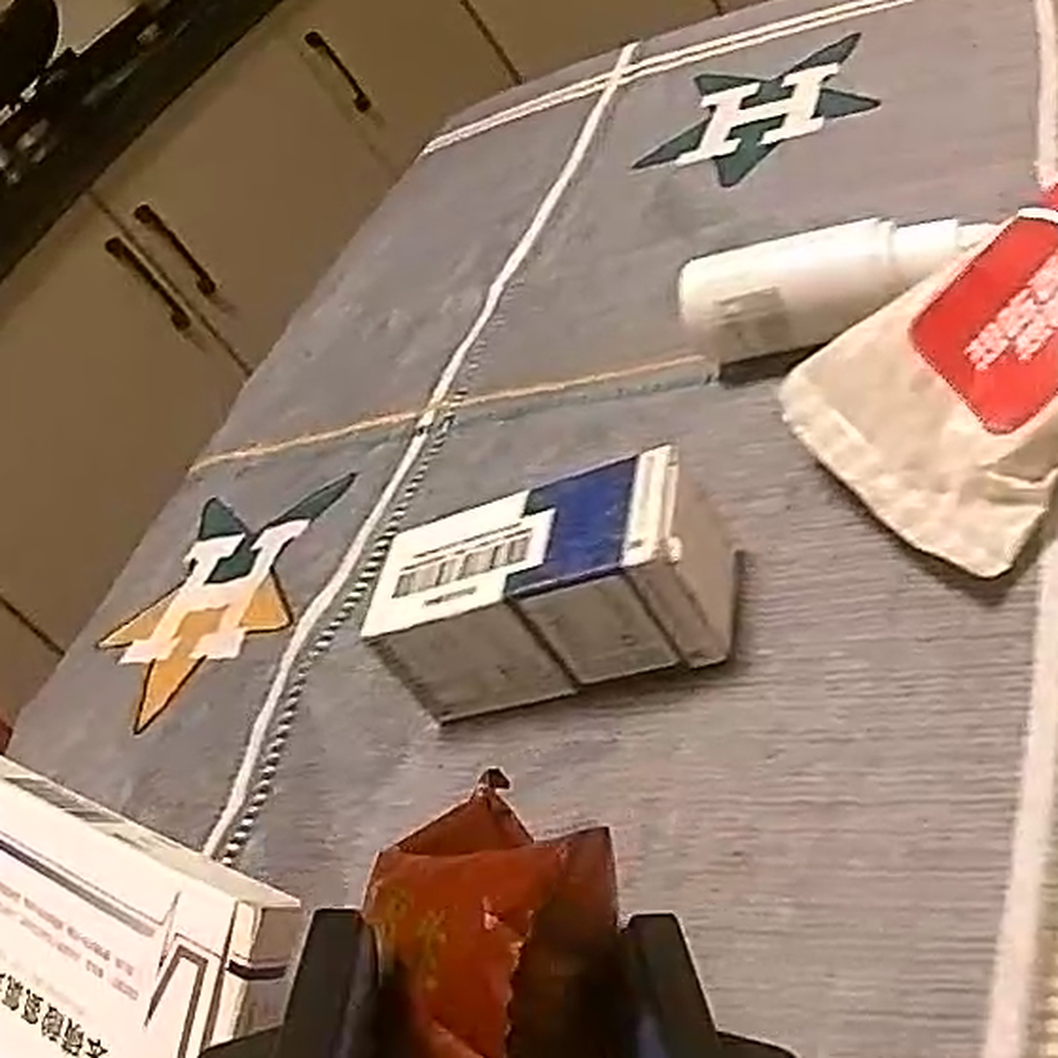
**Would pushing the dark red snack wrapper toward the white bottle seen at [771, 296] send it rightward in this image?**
yes

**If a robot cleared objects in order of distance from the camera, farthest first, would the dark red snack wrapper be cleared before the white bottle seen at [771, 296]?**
no

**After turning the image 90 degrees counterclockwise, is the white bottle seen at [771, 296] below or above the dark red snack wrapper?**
above

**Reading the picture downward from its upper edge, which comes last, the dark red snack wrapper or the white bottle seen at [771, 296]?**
the dark red snack wrapper

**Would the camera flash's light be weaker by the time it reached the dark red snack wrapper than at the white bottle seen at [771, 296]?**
no

